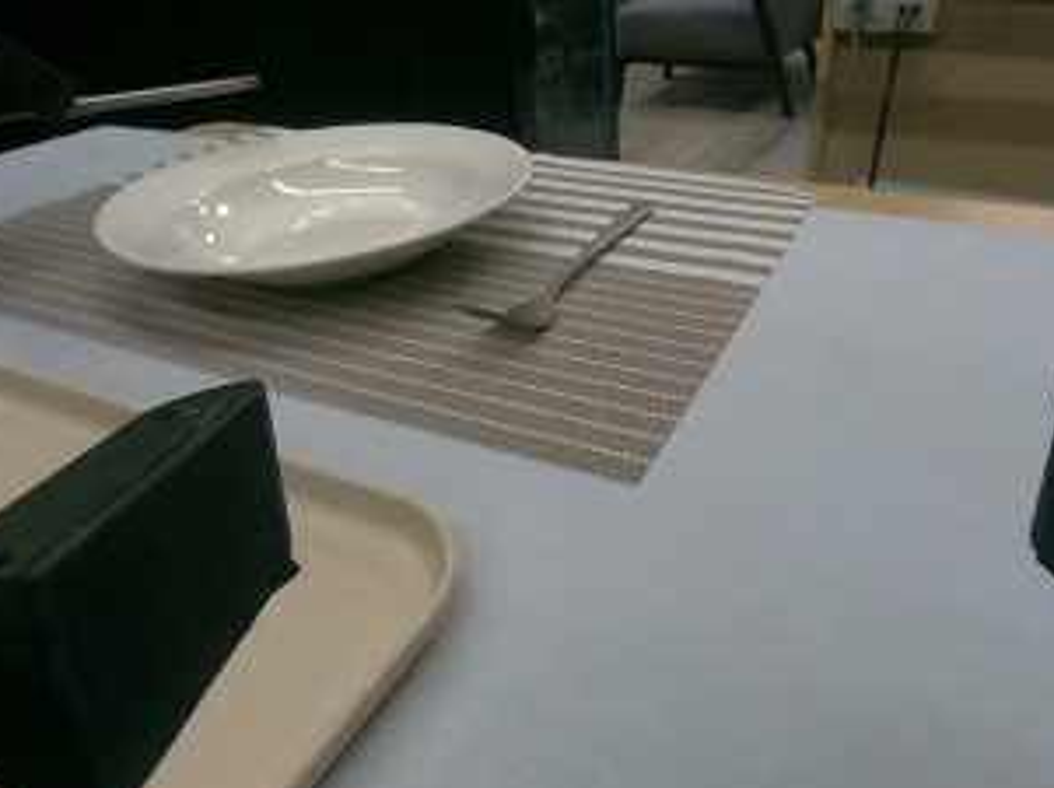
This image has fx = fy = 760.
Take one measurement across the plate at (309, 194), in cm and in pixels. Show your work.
Physical span ≈ 20.2 cm
Edges: (95, 223), (524, 188)
Apparent span = √((524 − 95)² + (223 − 188)²) = 430 px
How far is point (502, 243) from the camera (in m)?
0.41
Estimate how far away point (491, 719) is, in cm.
17.8
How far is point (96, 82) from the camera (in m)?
1.03
